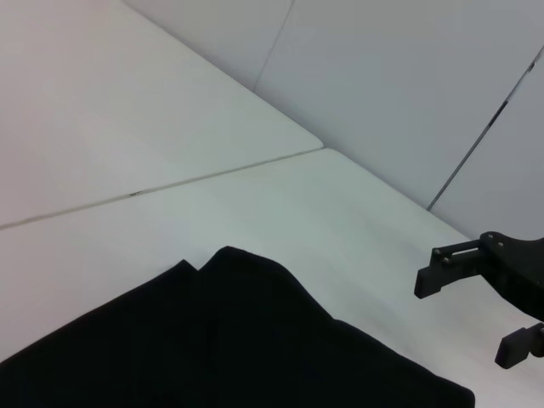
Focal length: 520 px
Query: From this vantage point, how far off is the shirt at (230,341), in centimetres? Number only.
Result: 38.6
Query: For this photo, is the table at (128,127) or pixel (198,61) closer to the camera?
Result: table at (128,127)
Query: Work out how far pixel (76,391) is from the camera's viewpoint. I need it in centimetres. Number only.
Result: 29.8
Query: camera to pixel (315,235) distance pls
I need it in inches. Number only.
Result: 22.9
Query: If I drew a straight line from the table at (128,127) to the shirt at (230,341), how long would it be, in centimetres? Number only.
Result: 31.0
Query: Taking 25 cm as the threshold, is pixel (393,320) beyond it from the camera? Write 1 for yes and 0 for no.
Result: 1
